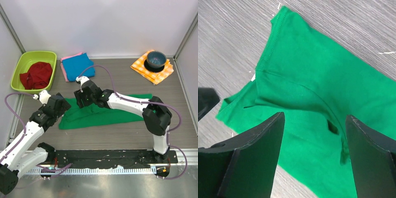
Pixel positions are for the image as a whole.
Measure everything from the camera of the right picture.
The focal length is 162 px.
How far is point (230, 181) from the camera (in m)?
0.063
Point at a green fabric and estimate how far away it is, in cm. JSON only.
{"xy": [308, 82], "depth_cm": 24.8}
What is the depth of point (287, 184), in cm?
26.7
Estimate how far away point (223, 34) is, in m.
0.286
